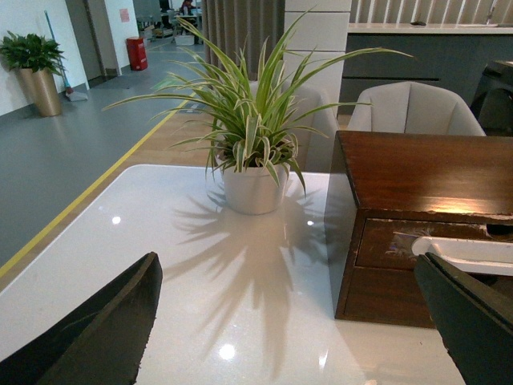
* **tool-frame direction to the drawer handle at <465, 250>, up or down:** down
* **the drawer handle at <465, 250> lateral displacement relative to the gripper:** 240 mm right
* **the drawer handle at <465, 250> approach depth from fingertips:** 217 mm
